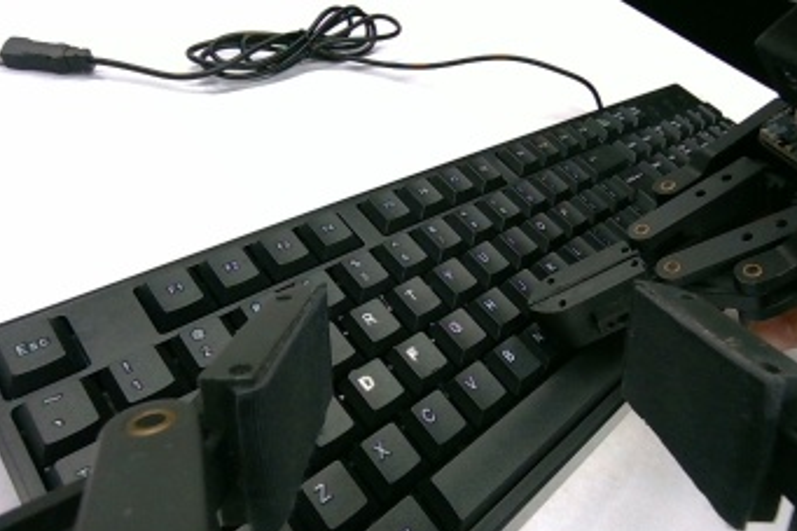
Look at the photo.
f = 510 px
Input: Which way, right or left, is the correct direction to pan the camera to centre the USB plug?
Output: Left.
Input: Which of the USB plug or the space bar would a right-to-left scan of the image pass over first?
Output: The space bar.
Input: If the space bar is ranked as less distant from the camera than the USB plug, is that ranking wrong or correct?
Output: Correct.
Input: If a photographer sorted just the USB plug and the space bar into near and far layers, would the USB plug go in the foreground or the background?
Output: The background.
